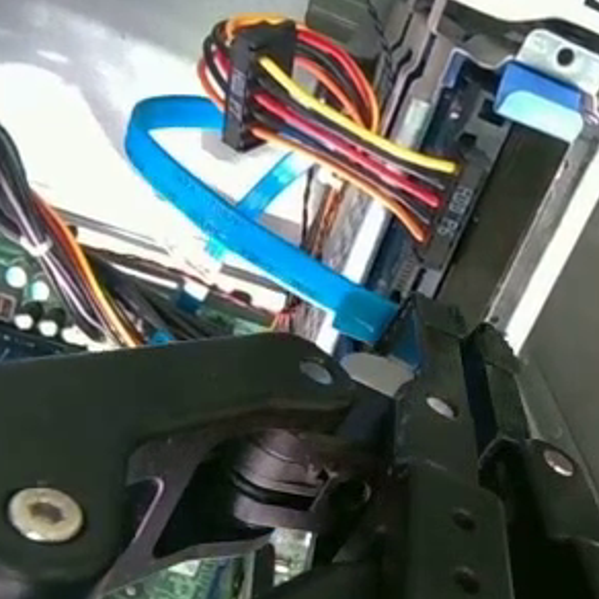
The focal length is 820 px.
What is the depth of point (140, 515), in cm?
9.4
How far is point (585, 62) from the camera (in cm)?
15.2
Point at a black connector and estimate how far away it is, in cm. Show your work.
Pixel: (454, 212)
Endpoints: (428, 267), (482, 155)
Apparent span = √((482 − 428)² + (267 − 155)²) = 124 px
Real span ≈ 2.4 cm
Depth = focal length × real span / apparent span = 820 × 2.4 / 124 = 15.9 cm
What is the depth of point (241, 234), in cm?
14.9
